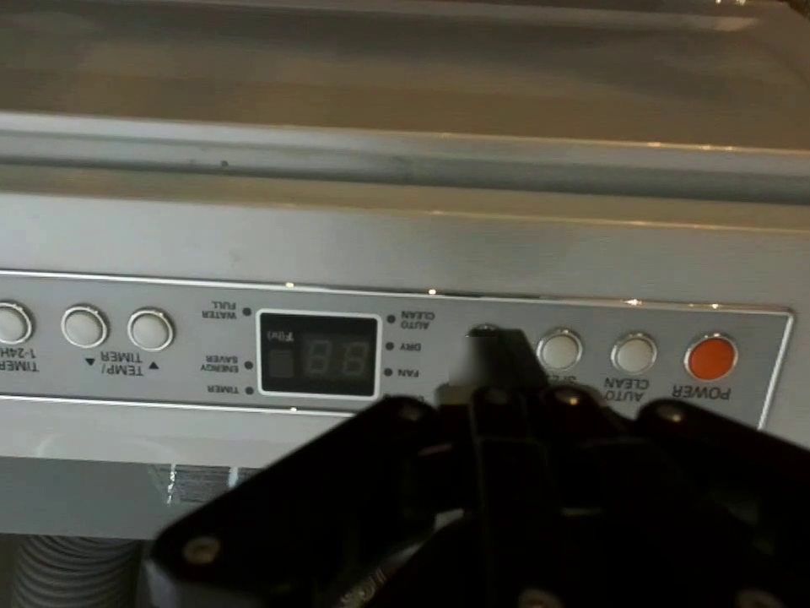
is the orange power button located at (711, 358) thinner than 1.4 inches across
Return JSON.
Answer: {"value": true}
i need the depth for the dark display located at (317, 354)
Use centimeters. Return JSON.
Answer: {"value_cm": 21.4}
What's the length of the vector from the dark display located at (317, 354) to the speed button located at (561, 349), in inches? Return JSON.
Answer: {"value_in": 3.3}
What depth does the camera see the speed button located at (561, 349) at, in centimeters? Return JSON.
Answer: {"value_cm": 21.3}
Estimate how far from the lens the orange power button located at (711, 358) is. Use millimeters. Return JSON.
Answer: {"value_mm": 212}
